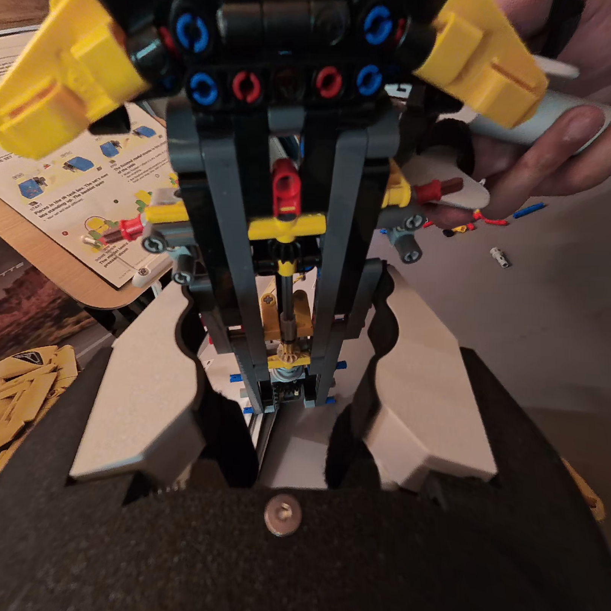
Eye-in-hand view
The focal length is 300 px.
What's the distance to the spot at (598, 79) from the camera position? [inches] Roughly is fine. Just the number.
6
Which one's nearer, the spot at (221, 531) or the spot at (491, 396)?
spot at (221, 531)
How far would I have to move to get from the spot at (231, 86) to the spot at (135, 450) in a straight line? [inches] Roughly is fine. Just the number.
3
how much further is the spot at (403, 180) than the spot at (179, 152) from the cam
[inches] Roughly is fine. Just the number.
1
